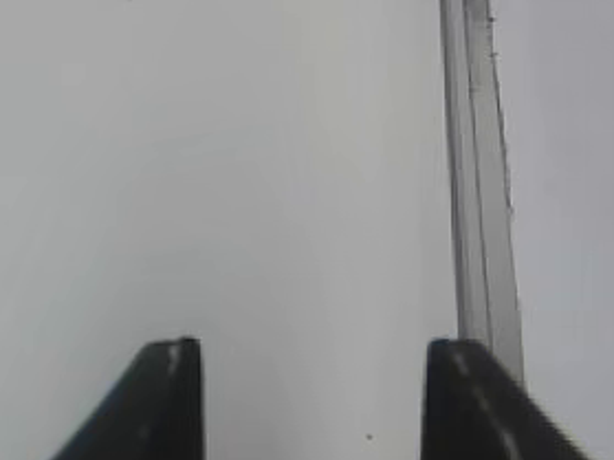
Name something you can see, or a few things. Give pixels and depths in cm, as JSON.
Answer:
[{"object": "white table", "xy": [56, 16], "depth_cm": 46.5}]

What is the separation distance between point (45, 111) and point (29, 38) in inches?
1.67

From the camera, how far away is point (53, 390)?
369mm

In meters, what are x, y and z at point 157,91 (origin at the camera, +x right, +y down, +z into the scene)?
(-0.062, -0.057, 0.440)

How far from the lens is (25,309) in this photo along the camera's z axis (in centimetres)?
38.6

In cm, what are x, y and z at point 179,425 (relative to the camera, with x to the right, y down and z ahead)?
(-1.2, 1.8, 10.1)

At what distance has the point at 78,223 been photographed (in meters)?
0.41

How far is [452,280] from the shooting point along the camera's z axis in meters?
0.39

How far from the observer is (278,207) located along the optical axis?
16.03 inches

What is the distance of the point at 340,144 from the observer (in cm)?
42.3

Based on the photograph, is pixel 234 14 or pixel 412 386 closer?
pixel 412 386

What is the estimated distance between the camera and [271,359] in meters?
0.37

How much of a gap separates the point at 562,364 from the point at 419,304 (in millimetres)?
51

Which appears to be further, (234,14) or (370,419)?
(234,14)

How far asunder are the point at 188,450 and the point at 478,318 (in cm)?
28.1

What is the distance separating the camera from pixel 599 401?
362 millimetres

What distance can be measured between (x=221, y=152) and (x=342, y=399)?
11.2 cm
